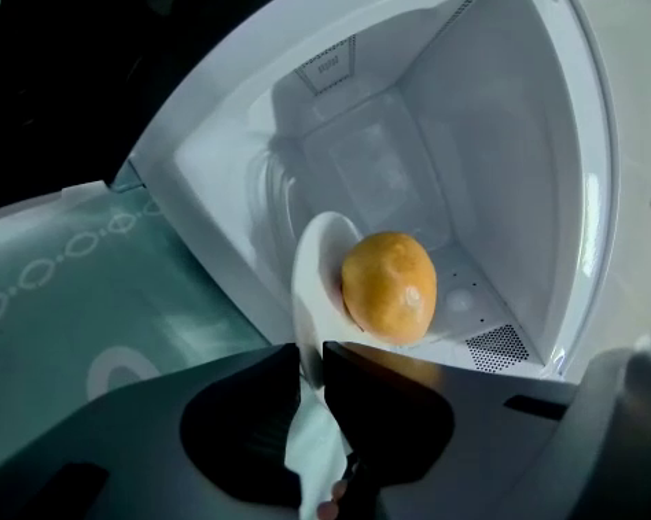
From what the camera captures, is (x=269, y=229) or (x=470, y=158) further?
(x=470, y=158)

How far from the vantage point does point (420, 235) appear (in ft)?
1.124

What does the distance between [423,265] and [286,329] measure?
99mm

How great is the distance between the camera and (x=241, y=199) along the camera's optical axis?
0.116 meters

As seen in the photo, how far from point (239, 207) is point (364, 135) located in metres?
0.252

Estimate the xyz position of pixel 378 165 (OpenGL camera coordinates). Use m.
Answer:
(0.084, 0.145, -0.300)

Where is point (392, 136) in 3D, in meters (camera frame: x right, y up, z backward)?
(0.102, 0.182, -0.276)

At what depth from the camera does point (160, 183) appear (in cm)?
8.4

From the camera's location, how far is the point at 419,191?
31.0 centimetres

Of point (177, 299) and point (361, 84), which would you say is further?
point (361, 84)

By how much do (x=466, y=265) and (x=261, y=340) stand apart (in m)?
0.297

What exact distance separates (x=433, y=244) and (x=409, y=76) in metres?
0.260

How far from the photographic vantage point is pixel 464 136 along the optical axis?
181mm

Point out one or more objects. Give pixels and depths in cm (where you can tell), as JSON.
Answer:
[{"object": "bun", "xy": [389, 287], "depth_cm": 12.5}, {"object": "open microwave", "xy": [511, 104]}, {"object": "door", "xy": [15, 309]}, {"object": "white plate", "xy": [320, 258]}]

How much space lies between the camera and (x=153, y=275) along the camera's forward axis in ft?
0.307

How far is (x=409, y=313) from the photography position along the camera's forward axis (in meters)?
0.129

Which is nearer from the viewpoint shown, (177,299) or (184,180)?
(184,180)

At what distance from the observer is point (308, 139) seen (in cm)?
27.6
